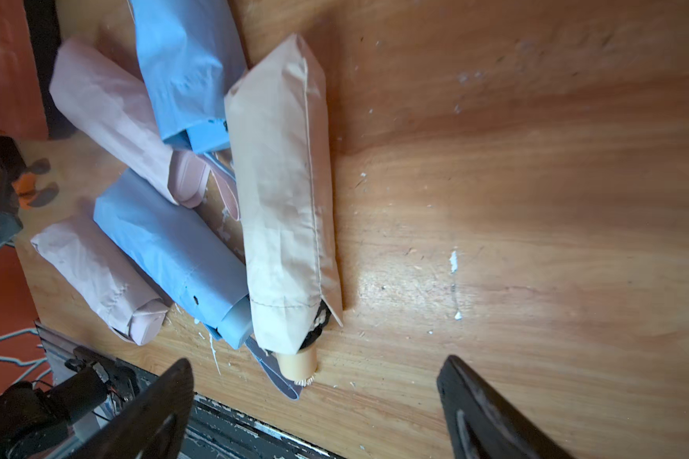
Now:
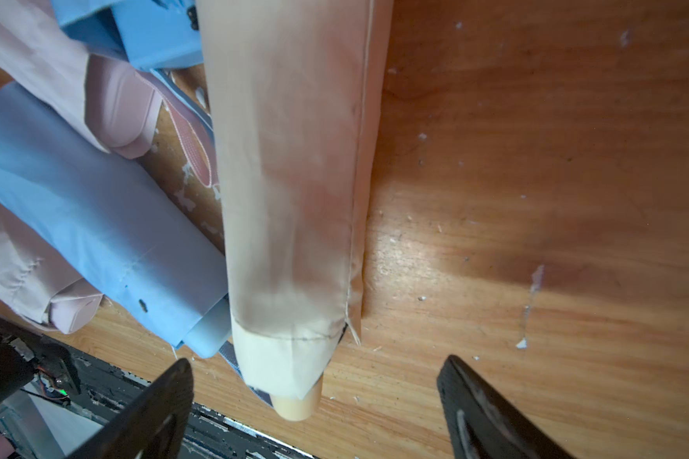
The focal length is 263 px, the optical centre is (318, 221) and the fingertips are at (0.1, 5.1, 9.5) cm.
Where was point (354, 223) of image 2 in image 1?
[317, 229]
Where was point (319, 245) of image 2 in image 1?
[295, 242]
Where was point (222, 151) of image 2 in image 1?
[240, 193]
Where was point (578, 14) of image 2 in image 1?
[430, 99]
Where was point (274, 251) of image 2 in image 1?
[269, 247]
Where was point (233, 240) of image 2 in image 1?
[247, 244]
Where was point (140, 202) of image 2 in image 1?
[195, 234]
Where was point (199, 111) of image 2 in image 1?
[231, 174]
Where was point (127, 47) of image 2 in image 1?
[192, 144]
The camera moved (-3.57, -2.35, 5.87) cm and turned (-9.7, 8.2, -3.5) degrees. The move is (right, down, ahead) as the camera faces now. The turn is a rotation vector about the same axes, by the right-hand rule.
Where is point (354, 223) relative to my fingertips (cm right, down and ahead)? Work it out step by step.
Same point in image 1: (317, 229)
Lens distortion: small
With the camera's turn undone = (317, 229) rotated by (9.7, -8.2, 3.5) degrees = (280, 183)
Shift in x = 280 - 354 = -74 px
Pixels from centre = 280 - 318 = -38 px
Depth = (focal length * move right - pixels from centre * move ahead) / shift = (263 * (-3.57) - (-38) * 5.87) / (-74) = (-938.91 - (-223.06)) / (-74) = -715.85 / (-74) = 9.7 cm
Right of the camera = (x - centre x) * depth / focal length = (354 - 318) * 9.7 / 263 = 1.3 cm
Down from the camera = (y - centre y) * depth / focal length = (223 - 221) * 9.7 / 263 = 0.1 cm
Offset = (right, down, depth) - fingertips = (1.3, 0.1, 9.7) - (0.1, 5.1, 9.5) = (1.2, -5.0, 0.2) cm
Would closing now pinch that exact spot? no
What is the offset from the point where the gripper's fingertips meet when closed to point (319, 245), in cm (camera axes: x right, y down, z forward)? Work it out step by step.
Same point in image 1: (295, 242)
Lens distortion: small
With the camera's turn undone = (295, 242) rotated by (9.7, -8.2, 3.5) degrees = (256, 195)
Shift in x = 256 - 319 = -63 px
Pixels from centre = 256 - 318 = -62 px
Depth = (focal length * move right - pixels from centre * move ahead) / shift = (263 * (-3.57) - (-62) * 5.87) / (-63) = (-938.91 - (-363.94)) / (-63) = -574.97 / (-63) = 9.1 cm
Right of the camera = (x - centre x) * depth / focal length = (319 - 318) * 9.1 / 263 = 0.0 cm
Down from the camera = (y - centre y) * depth / focal length = (245 - 221) * 9.1 / 263 = 0.8 cm
Offset = (right, down, depth) - fingertips = (0.0, 0.8, 9.1) - (0.1, 5.1, 9.5) = (-0.1, -4.3, -0.4) cm
Would closing now pinch that exact spot? no
